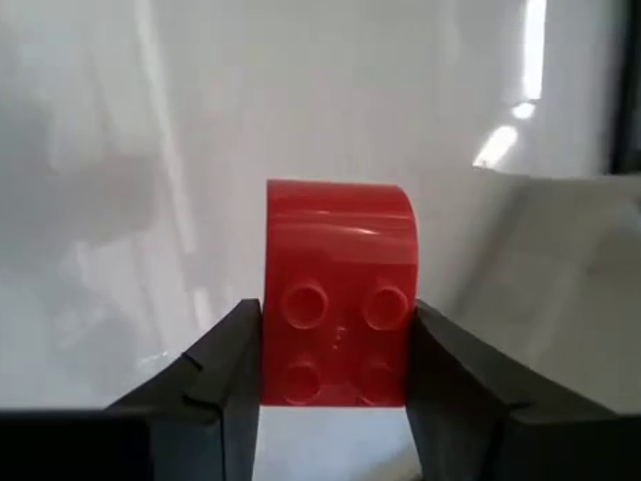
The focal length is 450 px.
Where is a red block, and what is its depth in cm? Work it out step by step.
Pixel: (340, 226)
Opposite edges: (337, 404), (343, 184)
Apparent span = sqrt((343 - 337)^2 + (404 - 184)^2) = 220 px
Physical span ≈ 4.8 cm
Depth = focal length * physical span / apparent span = 450 * 4.8 / 220 = 9.8 cm
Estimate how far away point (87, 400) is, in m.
0.18
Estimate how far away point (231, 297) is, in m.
0.21
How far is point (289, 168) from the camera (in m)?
0.21
